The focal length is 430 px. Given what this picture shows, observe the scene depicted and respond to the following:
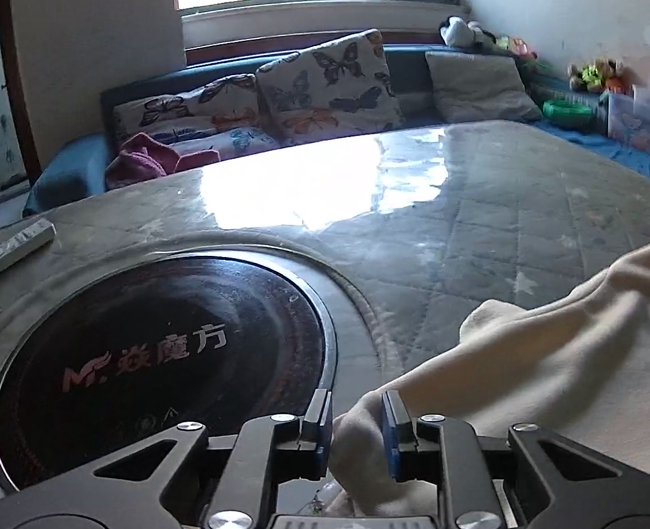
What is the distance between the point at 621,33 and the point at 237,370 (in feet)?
8.105

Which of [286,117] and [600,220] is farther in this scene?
[286,117]

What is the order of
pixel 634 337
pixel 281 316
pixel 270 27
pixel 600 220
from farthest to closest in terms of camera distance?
pixel 270 27 → pixel 600 220 → pixel 281 316 → pixel 634 337

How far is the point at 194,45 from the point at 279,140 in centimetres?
102.6

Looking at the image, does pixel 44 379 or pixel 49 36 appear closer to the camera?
pixel 44 379

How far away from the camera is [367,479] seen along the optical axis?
141 mm

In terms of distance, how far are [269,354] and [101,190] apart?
115.2 cm

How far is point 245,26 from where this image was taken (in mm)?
2171

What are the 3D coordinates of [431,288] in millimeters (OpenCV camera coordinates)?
(69, 15, 271)

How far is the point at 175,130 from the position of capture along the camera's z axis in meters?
1.510

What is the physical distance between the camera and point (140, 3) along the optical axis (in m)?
1.438

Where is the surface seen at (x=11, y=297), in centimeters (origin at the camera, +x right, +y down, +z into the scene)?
(-28.1, 2.3, 30.5)

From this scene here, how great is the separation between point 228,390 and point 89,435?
0.083 metres

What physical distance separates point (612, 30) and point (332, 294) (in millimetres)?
2415

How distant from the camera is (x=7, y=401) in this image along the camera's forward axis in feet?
0.678

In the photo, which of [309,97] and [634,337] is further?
[309,97]

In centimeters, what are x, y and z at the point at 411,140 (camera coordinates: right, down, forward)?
(11.7, -17.2, 56.5)

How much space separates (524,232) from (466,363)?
20.5 cm

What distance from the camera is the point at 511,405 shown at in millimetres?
159

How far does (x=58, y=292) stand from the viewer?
30.5cm

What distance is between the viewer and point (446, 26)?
2.118 m

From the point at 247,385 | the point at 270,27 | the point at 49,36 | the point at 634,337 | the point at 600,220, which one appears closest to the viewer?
the point at 634,337

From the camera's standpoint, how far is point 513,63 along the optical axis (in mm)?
2005
